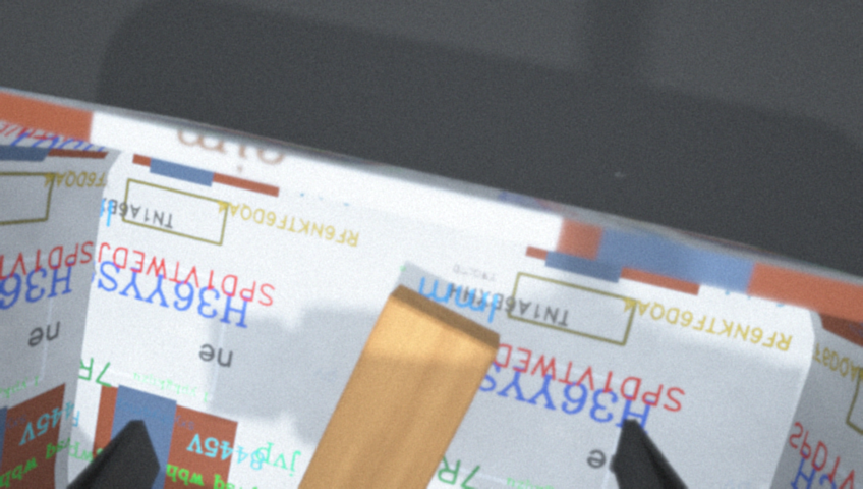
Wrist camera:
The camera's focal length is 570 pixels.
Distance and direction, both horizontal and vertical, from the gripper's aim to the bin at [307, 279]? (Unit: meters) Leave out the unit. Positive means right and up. [-0.022, +0.019]
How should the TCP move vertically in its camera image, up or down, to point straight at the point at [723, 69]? up
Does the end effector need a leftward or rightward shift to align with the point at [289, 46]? left
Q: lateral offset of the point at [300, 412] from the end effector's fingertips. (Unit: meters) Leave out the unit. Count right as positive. -0.025
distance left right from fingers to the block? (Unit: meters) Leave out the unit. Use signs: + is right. +0.004
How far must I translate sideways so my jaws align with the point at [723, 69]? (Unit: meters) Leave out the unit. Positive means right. +0.079
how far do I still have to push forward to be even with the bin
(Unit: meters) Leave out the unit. 0.038
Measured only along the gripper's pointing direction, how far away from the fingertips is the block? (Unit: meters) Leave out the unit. 0.009
